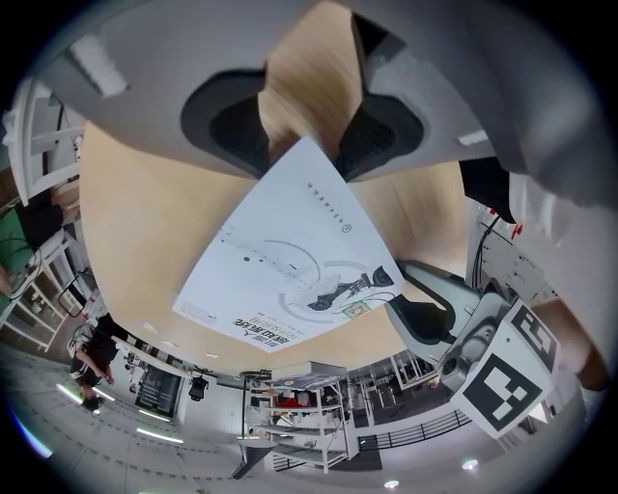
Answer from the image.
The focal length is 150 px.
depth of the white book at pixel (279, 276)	12.5 centimeters
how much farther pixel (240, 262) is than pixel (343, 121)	4.3 centimeters
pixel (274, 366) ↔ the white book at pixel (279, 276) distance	47.8 centimeters
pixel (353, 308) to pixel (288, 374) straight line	42.5 centimeters
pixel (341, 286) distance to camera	15.1 centimeters
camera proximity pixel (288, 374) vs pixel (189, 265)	Pixel (189, 265)
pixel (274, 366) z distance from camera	41.8 centimeters
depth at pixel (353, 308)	17.4 centimeters
